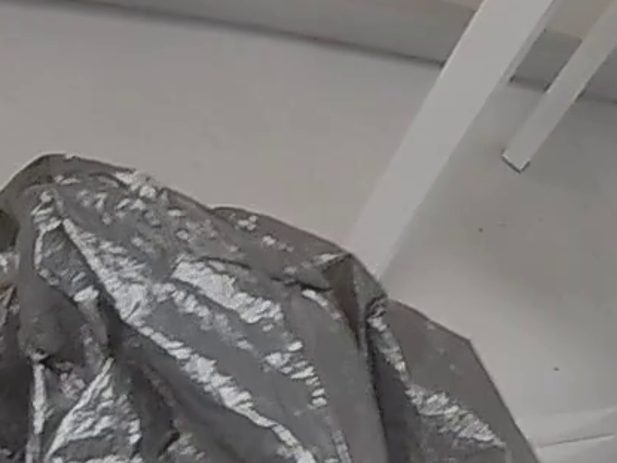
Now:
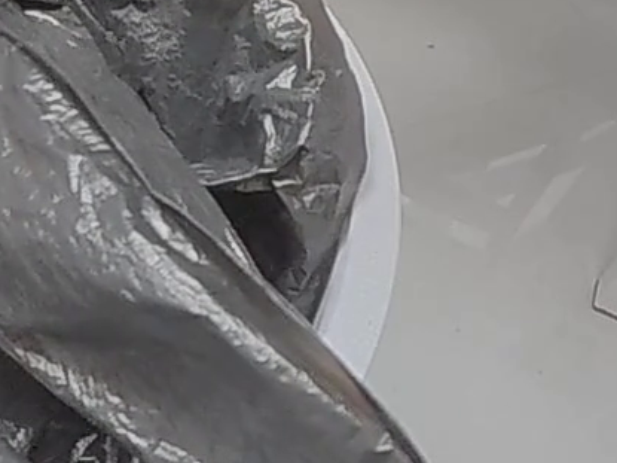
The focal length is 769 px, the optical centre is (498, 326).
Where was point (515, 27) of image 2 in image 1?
out of view
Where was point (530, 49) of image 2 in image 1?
out of view
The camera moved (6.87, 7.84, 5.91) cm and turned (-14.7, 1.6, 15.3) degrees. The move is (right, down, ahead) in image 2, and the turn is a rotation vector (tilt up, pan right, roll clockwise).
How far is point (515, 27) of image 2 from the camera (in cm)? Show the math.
Same point in image 1: out of view, so can't triangulate
Estimated depth: about 64.3 cm
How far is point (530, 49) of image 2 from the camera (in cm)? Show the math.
Same point in image 1: out of view, so can't triangulate
Estimated depth: about 63.6 cm
